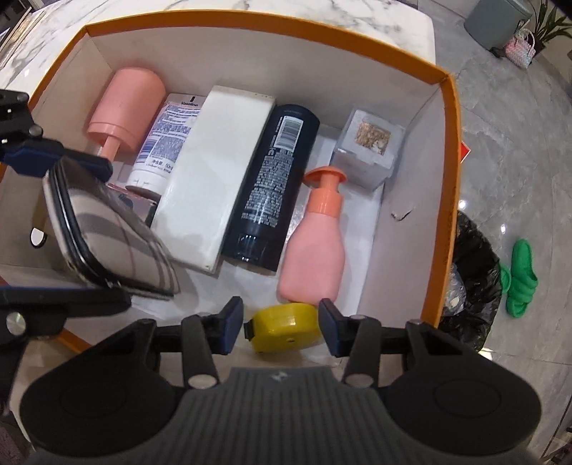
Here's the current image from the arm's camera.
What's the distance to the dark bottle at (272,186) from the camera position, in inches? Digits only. 8.2
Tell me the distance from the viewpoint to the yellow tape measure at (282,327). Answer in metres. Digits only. 0.190
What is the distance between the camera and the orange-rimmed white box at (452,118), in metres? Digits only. 0.135
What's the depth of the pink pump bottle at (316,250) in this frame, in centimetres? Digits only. 20.4
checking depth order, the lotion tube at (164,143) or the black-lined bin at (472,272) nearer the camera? lotion tube
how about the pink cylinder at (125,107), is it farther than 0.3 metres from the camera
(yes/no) no
